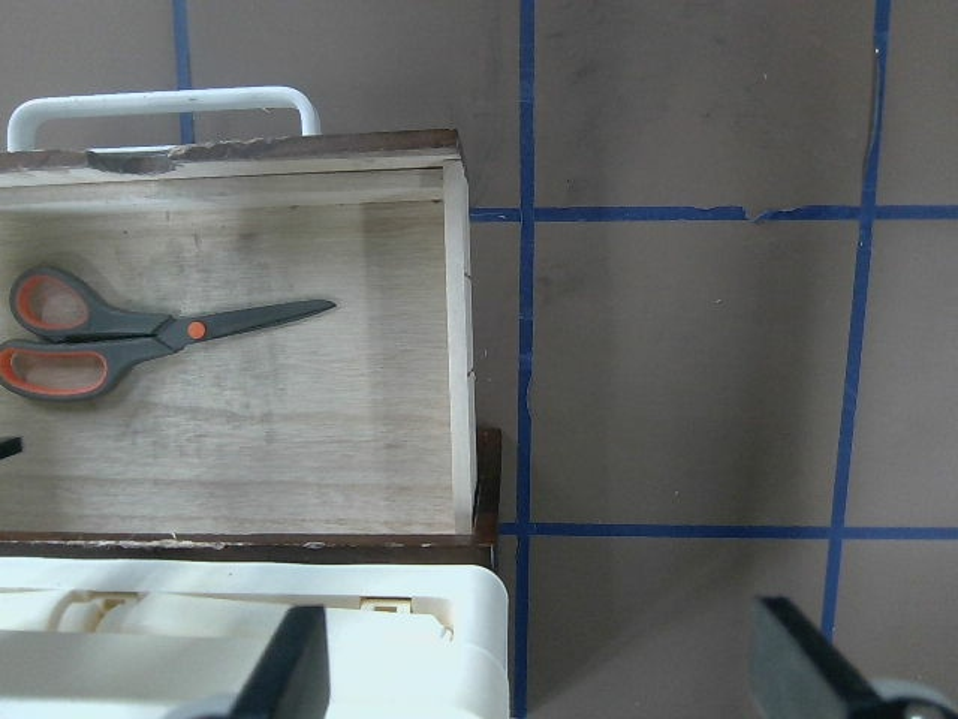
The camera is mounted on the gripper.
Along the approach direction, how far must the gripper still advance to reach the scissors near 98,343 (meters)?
0.238 m.

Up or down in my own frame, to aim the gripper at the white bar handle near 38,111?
Up.

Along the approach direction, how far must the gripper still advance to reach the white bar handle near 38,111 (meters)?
0.220 m.

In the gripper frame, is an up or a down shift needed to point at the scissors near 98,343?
Up.

